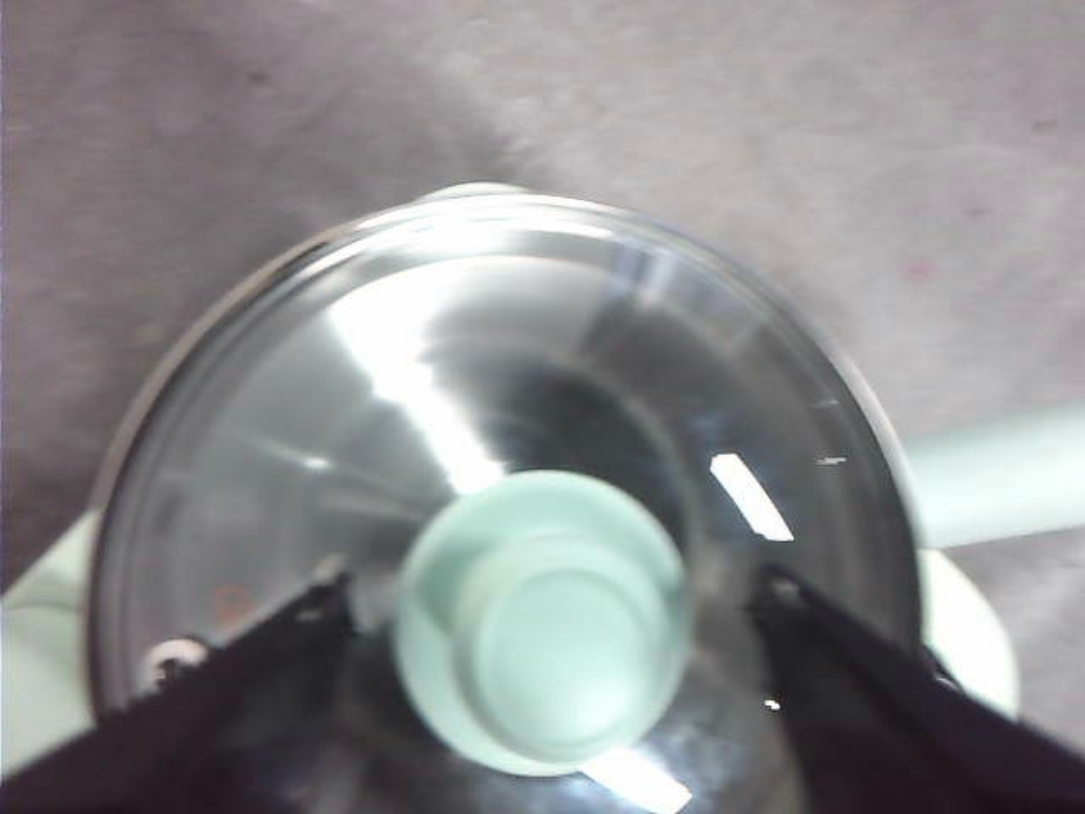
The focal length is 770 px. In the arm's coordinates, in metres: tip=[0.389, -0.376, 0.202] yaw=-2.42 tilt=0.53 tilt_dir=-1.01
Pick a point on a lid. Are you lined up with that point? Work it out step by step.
Lid: pixel (551, 424)
Spot straight below the gripper: (561, 592)
Error right in the picture ≈ 0.001 m
Error up in the picture ≈ 0.031 m
Picture right, in the arm's axes = (cos(yaw), sin(yaw)) = (cos(-2.42), sin(-2.42)) = (-0.751, -0.661)
Picture up, in the arm's axes = (-sin(yaw), cos(yaw)) = (0.661, -0.751)
Move = error right × picture right + error up × picture up = 0.001 × (-0.751, -0.661) + 0.031 × (0.661, -0.751) = (0.020, -0.024) m
Goal = tip + move = (0.389, -0.376) + (0.020, -0.024) = (0.409, -0.400) m
Distance to move = √(0.020² + (-0.024)²) = 0.031 m
Lined up (within 0.02 m)? 0.031 ≥ 0.02, so no
